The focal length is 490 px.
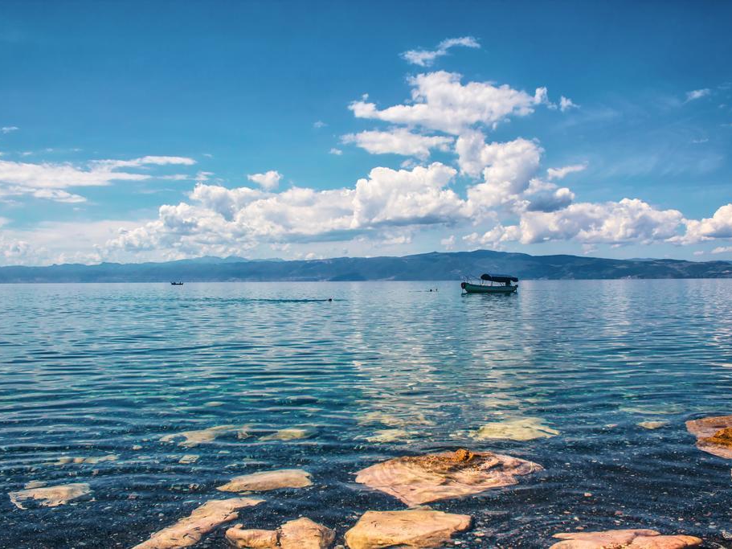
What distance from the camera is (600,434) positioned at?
15448 millimetres

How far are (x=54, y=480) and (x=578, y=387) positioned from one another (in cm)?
2071

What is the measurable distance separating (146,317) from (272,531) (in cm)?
6889

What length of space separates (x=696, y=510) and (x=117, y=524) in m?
11.8

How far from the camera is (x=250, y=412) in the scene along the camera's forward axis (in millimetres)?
19338

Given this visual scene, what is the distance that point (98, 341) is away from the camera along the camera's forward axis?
43.7m

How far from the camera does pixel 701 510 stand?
10.0m

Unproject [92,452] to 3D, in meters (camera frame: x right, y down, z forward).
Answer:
(-7.96, 5.19, 14.63)

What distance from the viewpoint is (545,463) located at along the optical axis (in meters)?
13.0

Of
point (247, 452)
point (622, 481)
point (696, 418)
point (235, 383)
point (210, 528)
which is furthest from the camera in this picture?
point (235, 383)

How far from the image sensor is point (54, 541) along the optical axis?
9416mm

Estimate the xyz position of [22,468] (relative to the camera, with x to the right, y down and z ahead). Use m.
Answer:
(-9.10, 5.14, 13.34)

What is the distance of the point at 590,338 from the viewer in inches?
1665

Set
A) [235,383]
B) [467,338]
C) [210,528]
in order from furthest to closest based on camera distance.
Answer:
[467,338] > [235,383] > [210,528]

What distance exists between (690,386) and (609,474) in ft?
47.4

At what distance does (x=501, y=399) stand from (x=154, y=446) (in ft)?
44.3

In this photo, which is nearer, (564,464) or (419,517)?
(419,517)

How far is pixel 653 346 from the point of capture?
36.7 metres

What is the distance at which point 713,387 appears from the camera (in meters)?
22.6

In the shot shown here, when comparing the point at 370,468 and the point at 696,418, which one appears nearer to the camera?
the point at 370,468

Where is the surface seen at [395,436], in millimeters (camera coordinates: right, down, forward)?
(962, 5216, 15754)

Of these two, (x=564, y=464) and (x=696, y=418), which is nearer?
(x=564, y=464)

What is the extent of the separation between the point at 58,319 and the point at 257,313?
88.5ft
